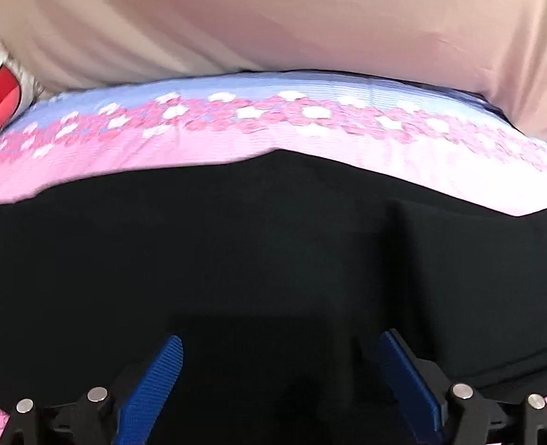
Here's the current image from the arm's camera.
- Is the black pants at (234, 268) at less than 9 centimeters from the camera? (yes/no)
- No.
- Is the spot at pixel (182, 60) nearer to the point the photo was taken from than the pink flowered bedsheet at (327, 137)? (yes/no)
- No.
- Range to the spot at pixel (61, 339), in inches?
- 6 inches.
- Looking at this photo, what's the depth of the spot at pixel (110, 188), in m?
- 0.23 meters.
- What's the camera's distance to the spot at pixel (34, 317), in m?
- 0.15 meters.
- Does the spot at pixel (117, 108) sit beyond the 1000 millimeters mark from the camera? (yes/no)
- No.
